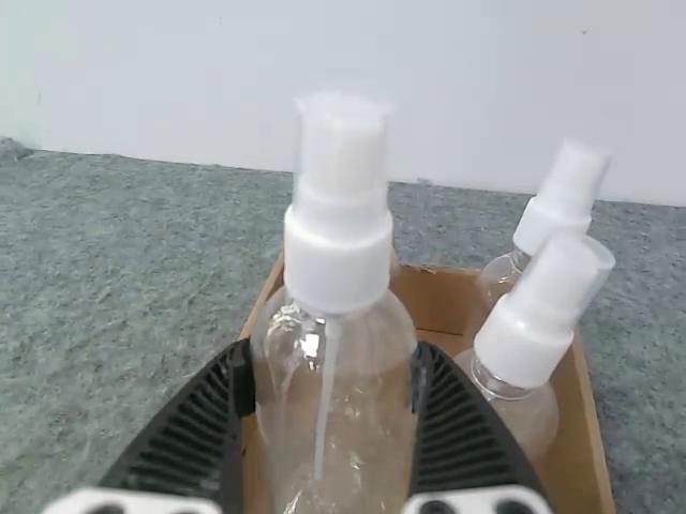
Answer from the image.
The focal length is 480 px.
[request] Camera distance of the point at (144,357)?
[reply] 27.5 cm
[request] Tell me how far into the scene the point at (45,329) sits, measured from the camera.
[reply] 28.8 cm
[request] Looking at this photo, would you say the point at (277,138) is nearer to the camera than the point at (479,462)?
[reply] no
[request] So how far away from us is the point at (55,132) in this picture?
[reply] 47.4 cm
